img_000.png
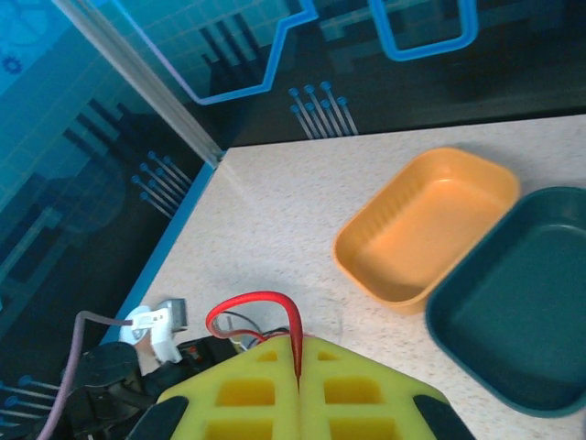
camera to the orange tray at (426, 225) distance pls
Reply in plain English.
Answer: About 542 millimeters from the camera.
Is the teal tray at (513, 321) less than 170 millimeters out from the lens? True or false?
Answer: False.
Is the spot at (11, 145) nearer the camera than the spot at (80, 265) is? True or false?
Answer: True.
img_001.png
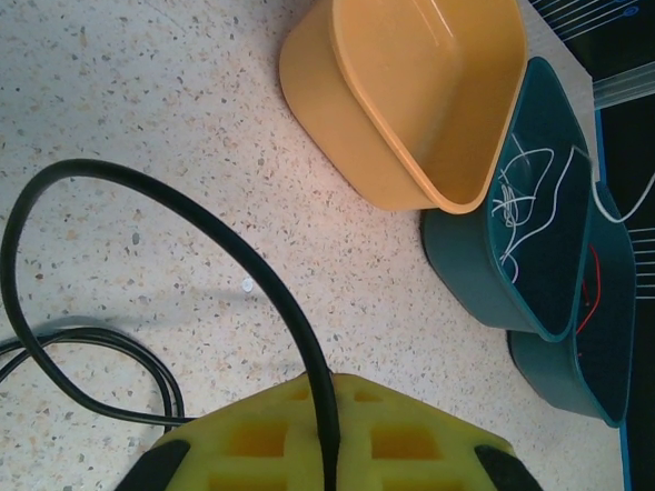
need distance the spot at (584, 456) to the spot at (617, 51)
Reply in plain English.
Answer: Just about 602 millimeters.
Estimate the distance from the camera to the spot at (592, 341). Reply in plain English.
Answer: The camera is 506 millimeters from the spot at (592, 341).
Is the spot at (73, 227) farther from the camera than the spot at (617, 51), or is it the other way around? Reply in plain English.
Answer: I think the spot at (617, 51).
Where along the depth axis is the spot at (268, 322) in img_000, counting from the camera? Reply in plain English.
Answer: About 584 millimeters.
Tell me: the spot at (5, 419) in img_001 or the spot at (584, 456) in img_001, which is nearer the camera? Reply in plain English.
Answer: Pretty sure it's the spot at (5, 419) in img_001.
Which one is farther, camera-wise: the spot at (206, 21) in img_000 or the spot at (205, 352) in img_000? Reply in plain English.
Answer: That's the spot at (206, 21) in img_000.
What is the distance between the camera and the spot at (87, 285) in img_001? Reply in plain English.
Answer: The spot at (87, 285) in img_001 sits about 182 millimeters away.
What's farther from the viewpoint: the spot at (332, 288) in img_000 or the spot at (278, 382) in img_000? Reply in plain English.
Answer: That's the spot at (332, 288) in img_000.
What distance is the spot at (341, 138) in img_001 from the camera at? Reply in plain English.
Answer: 252 millimeters, roughly.
